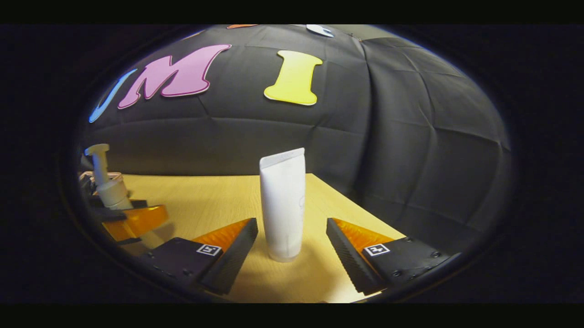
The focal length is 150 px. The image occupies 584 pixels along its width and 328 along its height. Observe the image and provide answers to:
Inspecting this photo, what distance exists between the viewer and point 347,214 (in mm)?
266

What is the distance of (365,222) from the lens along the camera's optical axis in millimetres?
234

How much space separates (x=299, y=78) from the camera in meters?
0.37

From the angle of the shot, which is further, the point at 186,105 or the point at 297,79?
the point at 297,79

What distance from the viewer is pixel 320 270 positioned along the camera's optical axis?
130 millimetres

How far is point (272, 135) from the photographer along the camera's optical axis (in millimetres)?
422

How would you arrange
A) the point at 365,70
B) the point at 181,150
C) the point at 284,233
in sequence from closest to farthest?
1. the point at 284,233
2. the point at 181,150
3. the point at 365,70

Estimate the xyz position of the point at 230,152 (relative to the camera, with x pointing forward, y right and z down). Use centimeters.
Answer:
(39.6, -18.4, -5.1)

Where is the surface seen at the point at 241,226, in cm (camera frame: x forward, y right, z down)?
(12.0, -4.9, 6.4)

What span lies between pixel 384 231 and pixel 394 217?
0.41m

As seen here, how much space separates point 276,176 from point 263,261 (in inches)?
5.21

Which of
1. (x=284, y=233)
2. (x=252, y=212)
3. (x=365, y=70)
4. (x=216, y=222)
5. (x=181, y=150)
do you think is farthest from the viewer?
(x=365, y=70)

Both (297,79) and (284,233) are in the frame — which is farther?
(297,79)

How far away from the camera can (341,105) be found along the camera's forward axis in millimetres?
469

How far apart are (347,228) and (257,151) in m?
0.37

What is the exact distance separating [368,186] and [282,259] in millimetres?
564

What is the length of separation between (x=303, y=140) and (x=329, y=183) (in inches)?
10.09

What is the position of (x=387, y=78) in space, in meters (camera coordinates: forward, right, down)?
(0.450, 0.462, -0.494)

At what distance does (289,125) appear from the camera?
16.80 inches

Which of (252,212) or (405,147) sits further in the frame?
(405,147)

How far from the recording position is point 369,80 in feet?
1.57

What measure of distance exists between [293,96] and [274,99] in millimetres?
60

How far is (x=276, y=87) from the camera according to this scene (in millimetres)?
357
